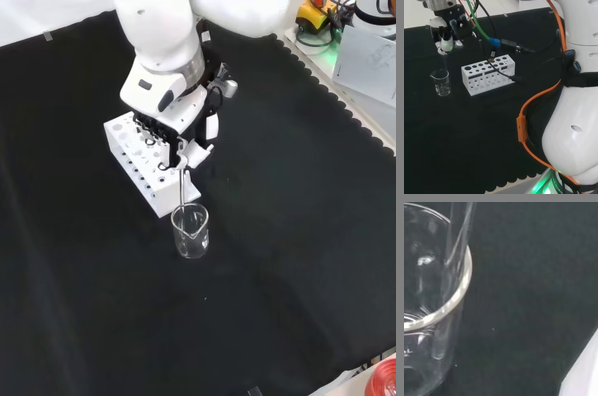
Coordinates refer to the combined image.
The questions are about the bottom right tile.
Which object, pixel (x=438, y=232) or pixel (x=574, y=230), has more distance to the camera? -> Pixel (x=574, y=230) is the more distant one.
Does the gap between the lens and pixel (x=500, y=287) exceed 28 in? (yes/no) -> no
Checking: how far is pixel (x=533, y=391) from my camera right now? -> Pixel (x=533, y=391) sits about 12.2 in away.
Pixel (x=506, y=208): more than 22 in from the lens or not? (yes/no) -> no
Tell which is farther away: pixel (x=501, y=389) or pixel (x=415, y=245). -> Pixel (x=501, y=389) sits farther back.
How much distance lies between pixel (x=415, y=245) and pixel (x=500, y=287), point to point? -> The distance is about 3.8 in.
